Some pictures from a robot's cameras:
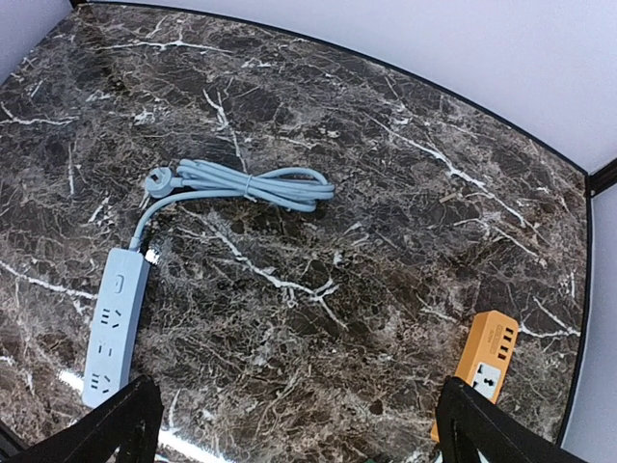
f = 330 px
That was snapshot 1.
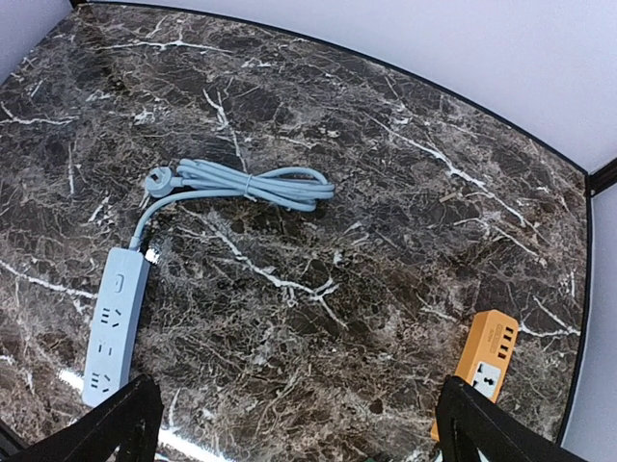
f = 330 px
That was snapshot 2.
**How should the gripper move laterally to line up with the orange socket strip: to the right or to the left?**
right

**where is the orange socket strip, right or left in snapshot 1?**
right

